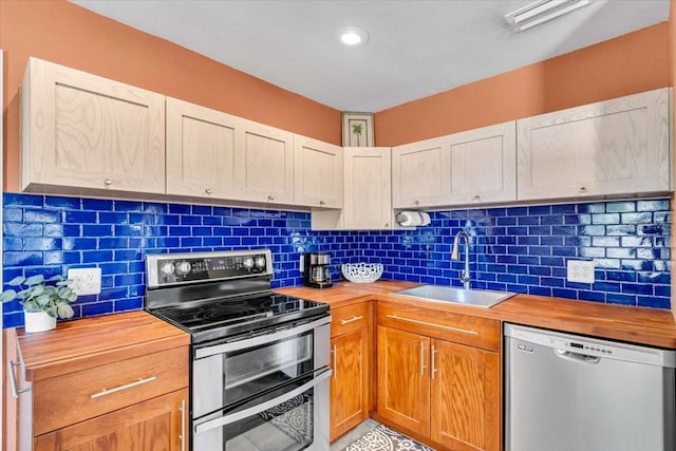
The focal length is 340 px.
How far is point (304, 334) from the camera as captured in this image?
6.10ft

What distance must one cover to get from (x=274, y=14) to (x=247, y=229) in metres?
1.30

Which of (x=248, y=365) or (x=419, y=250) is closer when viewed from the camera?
(x=248, y=365)

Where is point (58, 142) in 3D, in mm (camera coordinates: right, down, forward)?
(-1122, -335, 1379)

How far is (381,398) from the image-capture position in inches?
90.2

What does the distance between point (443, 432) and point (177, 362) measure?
154 centimetres

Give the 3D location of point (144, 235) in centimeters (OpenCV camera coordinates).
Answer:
(-105, 5, 187)

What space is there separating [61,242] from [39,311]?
35cm

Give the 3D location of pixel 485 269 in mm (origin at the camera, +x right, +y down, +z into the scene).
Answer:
(1053, 317, 2455)

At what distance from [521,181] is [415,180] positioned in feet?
2.35

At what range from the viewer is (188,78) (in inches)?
81.0

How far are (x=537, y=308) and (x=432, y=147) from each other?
123 centimetres

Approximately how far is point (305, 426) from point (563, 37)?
8.54ft

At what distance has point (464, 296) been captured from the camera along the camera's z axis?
2426 mm

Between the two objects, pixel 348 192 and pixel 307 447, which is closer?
pixel 307 447

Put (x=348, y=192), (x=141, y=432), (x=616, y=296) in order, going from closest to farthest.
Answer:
(x=141, y=432)
(x=616, y=296)
(x=348, y=192)

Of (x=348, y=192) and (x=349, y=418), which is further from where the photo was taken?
(x=348, y=192)

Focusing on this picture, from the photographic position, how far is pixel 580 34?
6.28ft

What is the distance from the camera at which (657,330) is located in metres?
1.45

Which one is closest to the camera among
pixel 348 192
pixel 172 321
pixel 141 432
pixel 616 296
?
pixel 141 432

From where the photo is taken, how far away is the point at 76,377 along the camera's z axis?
115cm

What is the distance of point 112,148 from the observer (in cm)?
152

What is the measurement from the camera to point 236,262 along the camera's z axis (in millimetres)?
2203
